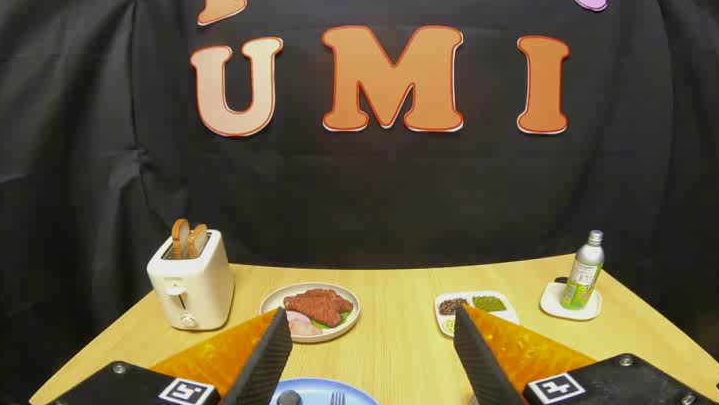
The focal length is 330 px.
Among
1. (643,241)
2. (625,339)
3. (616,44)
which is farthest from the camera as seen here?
(643,241)

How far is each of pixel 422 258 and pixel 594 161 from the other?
603 mm

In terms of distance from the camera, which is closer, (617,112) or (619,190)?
(617,112)

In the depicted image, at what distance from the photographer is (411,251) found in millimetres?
893

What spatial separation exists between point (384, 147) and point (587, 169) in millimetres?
597

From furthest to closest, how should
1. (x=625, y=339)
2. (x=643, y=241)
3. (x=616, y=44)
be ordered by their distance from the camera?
(x=643, y=241)
(x=616, y=44)
(x=625, y=339)

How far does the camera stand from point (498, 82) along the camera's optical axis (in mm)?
732

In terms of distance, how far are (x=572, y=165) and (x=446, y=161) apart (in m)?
0.376

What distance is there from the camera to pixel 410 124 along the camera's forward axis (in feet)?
2.590

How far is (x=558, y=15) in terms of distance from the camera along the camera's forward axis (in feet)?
2.097

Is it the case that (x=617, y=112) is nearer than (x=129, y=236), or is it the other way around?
(x=617, y=112)

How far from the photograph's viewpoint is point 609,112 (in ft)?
2.334

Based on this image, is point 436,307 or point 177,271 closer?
point 177,271

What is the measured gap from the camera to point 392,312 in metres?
0.620

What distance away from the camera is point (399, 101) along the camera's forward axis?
2.541 ft

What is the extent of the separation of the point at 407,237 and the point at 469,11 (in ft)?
2.362

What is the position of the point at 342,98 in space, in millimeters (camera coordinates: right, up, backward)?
(-45, 299, -786)

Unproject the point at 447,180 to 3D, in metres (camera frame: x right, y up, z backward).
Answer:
(0.228, 0.064, -0.826)

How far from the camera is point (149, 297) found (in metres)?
0.616

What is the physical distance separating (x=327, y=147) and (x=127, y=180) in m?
0.644

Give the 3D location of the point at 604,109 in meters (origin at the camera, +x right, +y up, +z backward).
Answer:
(0.703, 0.292, -0.711)

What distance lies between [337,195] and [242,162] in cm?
28.7

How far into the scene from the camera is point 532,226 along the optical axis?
0.846 metres
